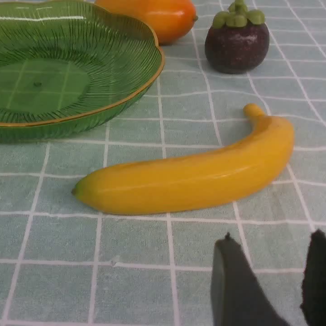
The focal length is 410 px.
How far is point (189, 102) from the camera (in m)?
0.389
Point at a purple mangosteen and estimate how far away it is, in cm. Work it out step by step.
Position in the image: (236, 41)
Endpoints: (209, 28), (268, 48)
Size in pixels = sqrt((268 - 209)**2 + (48 - 28)**2) = 62 px
Real size ~ 6.1 cm
Depth = focal length * real size / size in pixels = 410 * 6.1 / 62 = 40.3 cm
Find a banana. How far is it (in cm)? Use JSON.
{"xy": [191, 177], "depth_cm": 27.0}
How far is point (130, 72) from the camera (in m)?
0.405
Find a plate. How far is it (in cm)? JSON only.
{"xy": [32, 82], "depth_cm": 41.7}
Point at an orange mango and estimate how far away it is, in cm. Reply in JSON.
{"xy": [159, 18], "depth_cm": 44.8}
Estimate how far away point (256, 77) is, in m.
0.423
